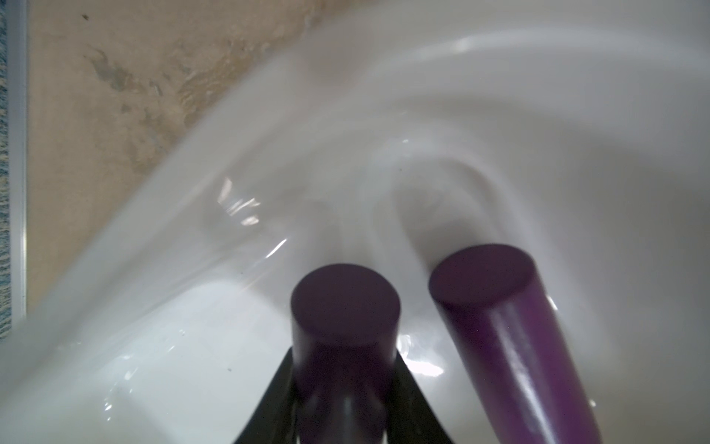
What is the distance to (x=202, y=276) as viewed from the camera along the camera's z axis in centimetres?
10.8

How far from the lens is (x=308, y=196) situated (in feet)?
0.307

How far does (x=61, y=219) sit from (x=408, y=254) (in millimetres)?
154

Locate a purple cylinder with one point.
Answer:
[345,308]

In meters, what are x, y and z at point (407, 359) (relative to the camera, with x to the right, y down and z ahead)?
(0.027, 0.056, 0.104)

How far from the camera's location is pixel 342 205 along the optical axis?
0.092 meters

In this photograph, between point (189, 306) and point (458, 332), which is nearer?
point (458, 332)

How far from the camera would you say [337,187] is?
0.299 feet

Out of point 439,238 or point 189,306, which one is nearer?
point 439,238

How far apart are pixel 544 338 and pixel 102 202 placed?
0.542 ft

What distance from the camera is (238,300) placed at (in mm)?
108

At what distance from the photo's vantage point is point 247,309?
0.109 m

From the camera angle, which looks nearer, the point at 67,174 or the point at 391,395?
the point at 391,395

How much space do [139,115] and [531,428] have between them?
16.2 centimetres

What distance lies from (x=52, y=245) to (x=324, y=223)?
13.2cm

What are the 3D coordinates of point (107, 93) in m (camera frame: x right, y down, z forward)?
(-0.091, -0.044, 0.095)

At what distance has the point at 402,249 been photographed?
0.093 metres

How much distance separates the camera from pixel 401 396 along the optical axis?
0.069 meters
